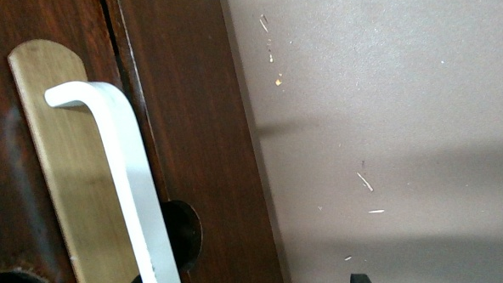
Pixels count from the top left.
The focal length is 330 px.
1. How far are the gripper fingertips from the white handle at pixel [128, 195], in centimeters?
~7.7 cm
